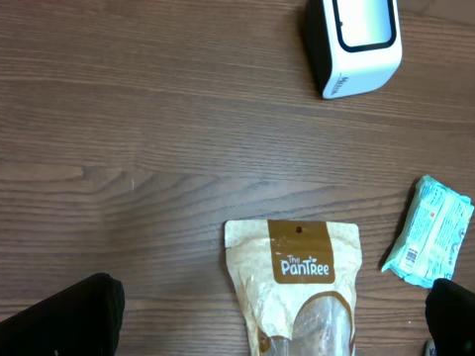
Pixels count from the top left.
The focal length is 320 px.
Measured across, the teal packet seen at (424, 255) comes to 7 centimetres.
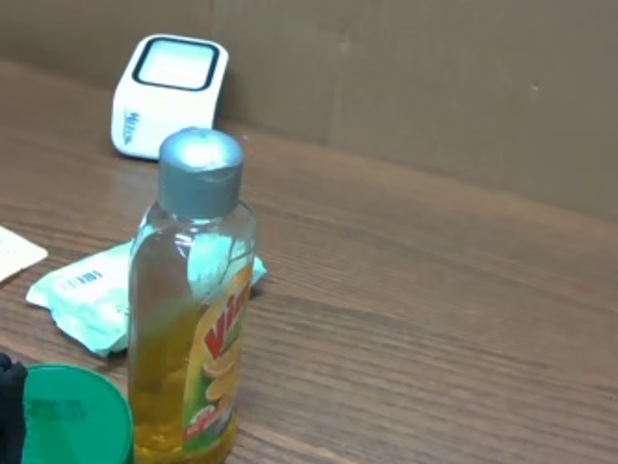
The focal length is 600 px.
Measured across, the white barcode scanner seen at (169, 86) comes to 9 centimetres.
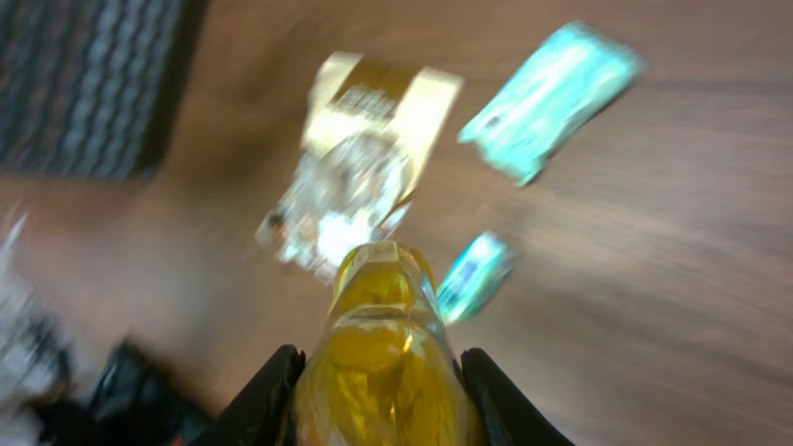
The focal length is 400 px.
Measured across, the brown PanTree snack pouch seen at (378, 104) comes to 12 centimetres.
